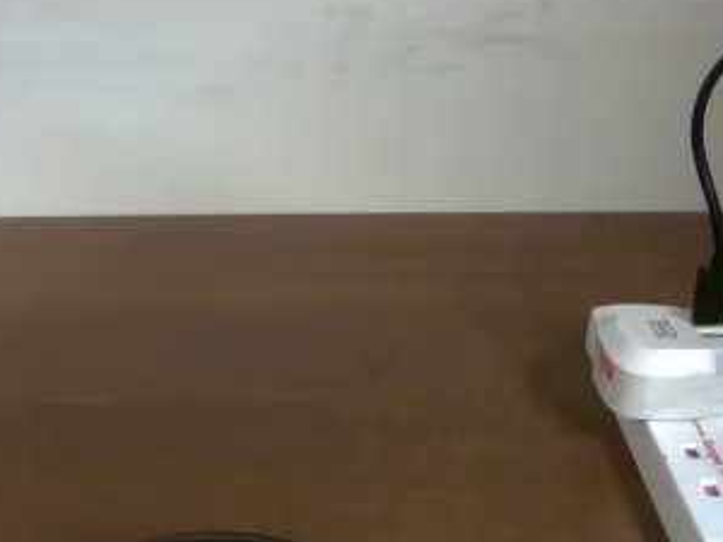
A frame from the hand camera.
For the point at (213, 321) and the point at (606, 220), which is farther from the camera?

point at (606, 220)

How far away does the point at (504, 420) sit from the point where this was shot? Report lengths in millimetres.

400

What's the range from the camera to the point at (586, 427)? Report lengths in millimetres.

396

Is the point at (126, 316) located more distant from the camera compared to the point at (647, 107)?

No

